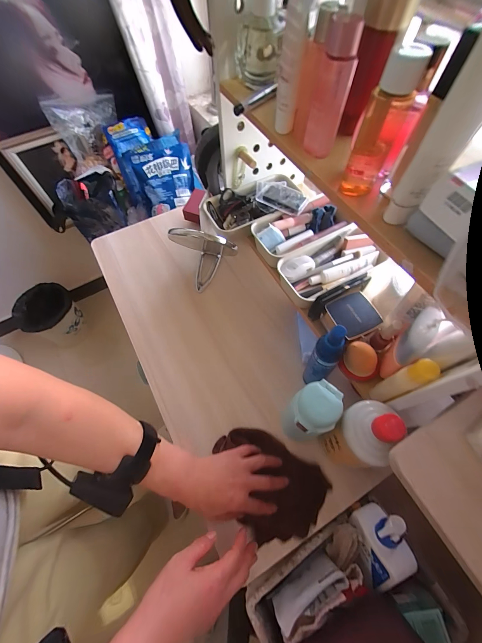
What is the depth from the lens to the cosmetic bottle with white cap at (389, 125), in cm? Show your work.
Edges: (417, 42), (348, 196)
Actual size parallel to the image plane ≈ 15.1 cm
Apparent size = sqrt((417 - 348)^2 + (196 - 42)^2) = 169 px
Focal length ≈ 260 px
Depth = focal length * actual size / apparent size = 260 * 15.1 / 169 = 23.2 cm
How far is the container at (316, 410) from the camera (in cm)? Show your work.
Edges: (312, 382), (312, 438)
Actual size parallel to the image plane ≈ 8.5 cm
Apparent size = 438 - 382 = 56 px
Depth = focal length * actual size / apparent size = 260 * 8.5 / 56 = 39.5 cm
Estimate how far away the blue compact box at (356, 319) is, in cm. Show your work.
Edges: (326, 330), (372, 304)
Actual size parallel to the image plane ≈ 8.0 cm
Apparent size = sqrt((372 - 326)^2 + (330 - 304)^2) = 53 px
Depth = focal length * actual size / apparent size = 260 * 8.0 / 53 = 39.2 cm
